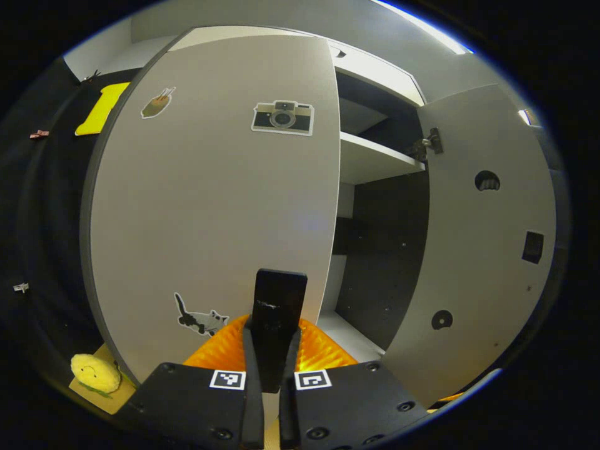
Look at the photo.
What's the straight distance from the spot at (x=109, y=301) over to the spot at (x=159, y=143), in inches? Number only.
9.3
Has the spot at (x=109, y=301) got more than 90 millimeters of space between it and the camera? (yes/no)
Yes
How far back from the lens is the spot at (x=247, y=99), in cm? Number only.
16.8
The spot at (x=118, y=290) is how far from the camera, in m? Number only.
0.153
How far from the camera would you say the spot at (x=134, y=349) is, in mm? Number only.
154
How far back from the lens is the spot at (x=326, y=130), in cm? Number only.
17.6
